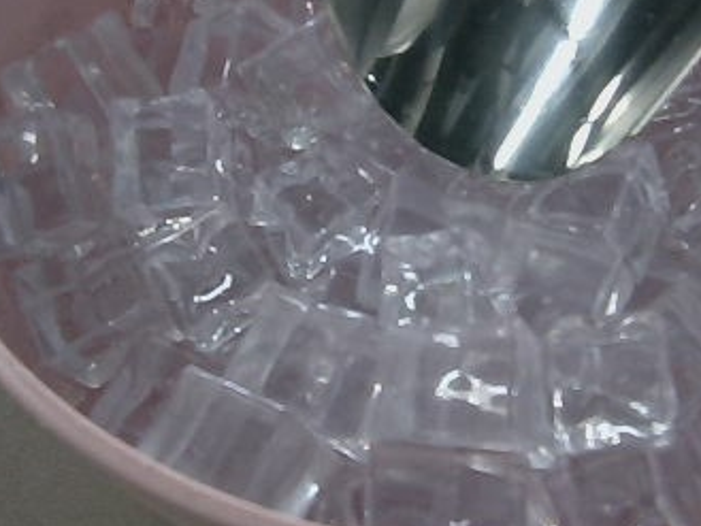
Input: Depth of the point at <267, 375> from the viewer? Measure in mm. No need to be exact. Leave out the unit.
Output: 176
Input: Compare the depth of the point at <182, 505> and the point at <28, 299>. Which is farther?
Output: point at <28, 299>
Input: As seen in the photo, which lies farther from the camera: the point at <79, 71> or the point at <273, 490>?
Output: point at <79, 71>
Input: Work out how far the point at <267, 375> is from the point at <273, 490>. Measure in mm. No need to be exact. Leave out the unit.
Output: 24
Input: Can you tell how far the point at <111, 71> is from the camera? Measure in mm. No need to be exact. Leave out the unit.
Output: 211
